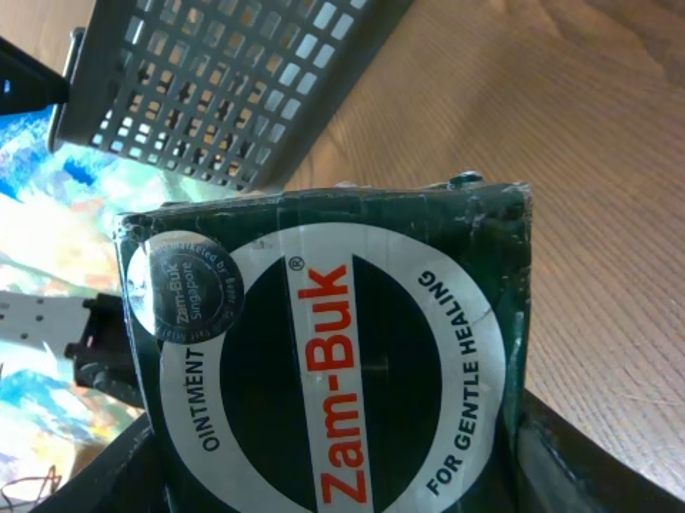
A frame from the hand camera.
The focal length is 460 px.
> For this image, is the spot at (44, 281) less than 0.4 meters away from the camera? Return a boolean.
False
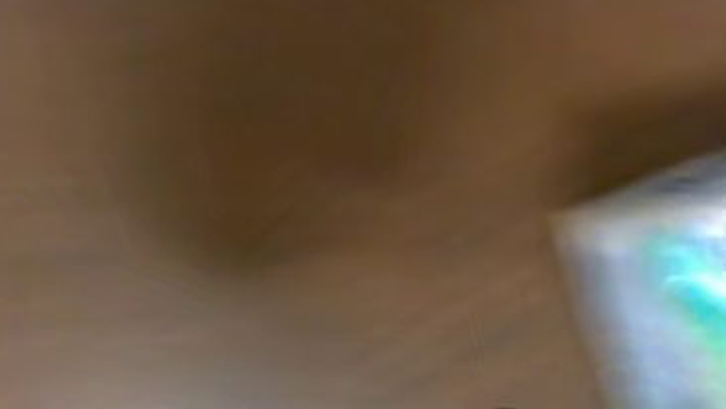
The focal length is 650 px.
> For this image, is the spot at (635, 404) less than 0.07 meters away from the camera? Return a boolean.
False
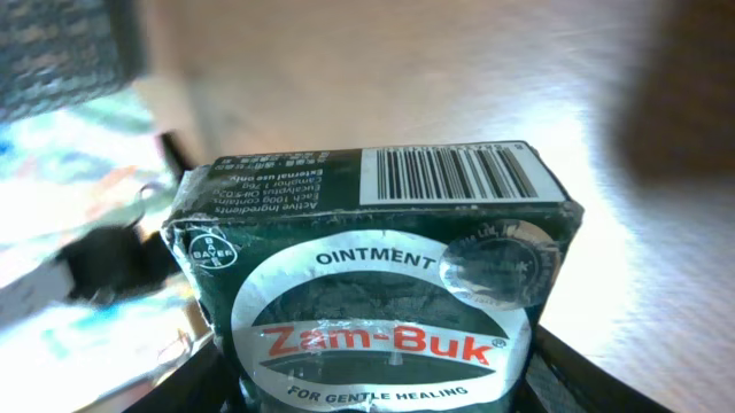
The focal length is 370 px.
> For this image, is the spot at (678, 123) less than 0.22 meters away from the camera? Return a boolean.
True
